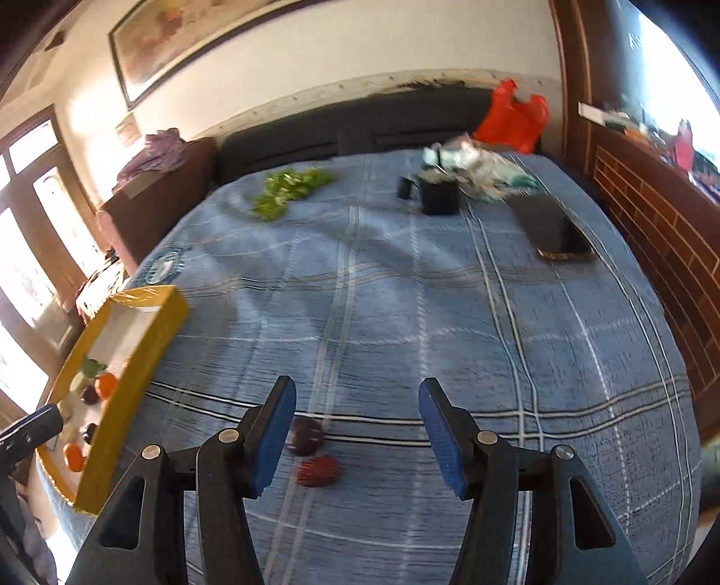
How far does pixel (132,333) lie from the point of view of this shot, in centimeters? I'd say 31.4 cm.
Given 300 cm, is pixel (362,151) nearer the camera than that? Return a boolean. True
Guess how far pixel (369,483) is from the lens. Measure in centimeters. Around 15.2 cm.
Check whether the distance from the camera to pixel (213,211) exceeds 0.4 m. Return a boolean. True
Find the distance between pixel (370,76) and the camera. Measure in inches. I'd estimate 43.8 in.
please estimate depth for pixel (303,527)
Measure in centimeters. That's 13.6 cm.
